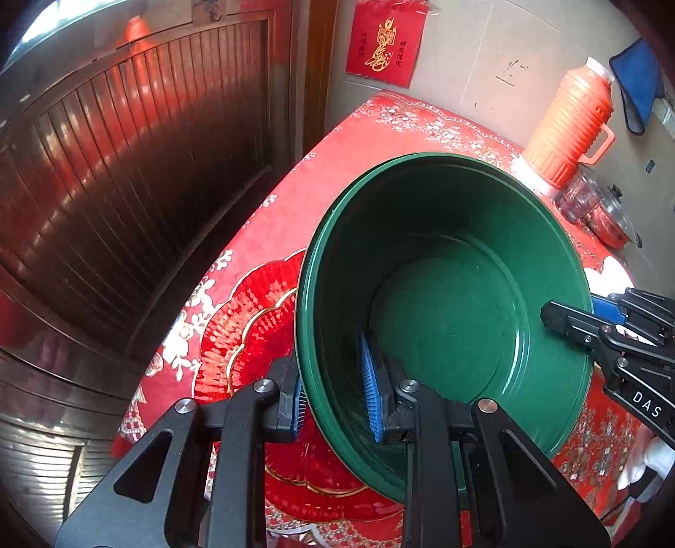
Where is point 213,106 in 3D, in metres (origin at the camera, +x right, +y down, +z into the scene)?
(-0.221, -0.310, 0.363)

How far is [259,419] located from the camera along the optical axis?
65 mm

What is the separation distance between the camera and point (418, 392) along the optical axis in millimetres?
74

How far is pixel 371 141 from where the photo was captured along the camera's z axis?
1.266 ft

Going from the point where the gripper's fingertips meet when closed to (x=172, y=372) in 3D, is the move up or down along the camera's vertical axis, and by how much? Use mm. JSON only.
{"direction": "down", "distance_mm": 49}

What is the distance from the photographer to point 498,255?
156 millimetres

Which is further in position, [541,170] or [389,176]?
[541,170]

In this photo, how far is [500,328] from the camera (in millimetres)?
152

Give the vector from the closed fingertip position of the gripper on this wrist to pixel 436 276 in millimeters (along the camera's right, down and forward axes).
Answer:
(65, -35, 27)

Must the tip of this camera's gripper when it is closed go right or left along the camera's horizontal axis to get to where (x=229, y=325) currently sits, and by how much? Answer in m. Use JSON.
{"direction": "left", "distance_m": 0.091}

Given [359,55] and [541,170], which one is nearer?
[541,170]

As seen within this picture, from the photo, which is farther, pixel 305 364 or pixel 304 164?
pixel 304 164

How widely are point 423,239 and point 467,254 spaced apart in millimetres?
35

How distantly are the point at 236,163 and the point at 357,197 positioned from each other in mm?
521

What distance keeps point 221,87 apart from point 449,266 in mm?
482

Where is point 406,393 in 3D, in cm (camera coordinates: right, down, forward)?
(2.3, 3.7, 7.4)

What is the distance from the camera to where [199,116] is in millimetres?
348

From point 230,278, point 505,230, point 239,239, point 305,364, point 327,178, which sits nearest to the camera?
point 305,364

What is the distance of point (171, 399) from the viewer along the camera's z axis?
0.17 m

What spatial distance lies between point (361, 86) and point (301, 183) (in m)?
0.51

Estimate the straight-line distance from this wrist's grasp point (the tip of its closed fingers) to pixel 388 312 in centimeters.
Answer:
3.7

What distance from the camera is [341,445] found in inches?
2.64

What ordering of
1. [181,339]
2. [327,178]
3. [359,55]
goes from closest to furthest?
[181,339] < [327,178] < [359,55]

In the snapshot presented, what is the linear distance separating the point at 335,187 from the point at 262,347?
21.1cm

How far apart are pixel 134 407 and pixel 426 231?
0.28 metres

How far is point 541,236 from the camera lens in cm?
12.8

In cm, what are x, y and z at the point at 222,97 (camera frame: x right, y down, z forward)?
(-21.1, -33.5, 37.0)
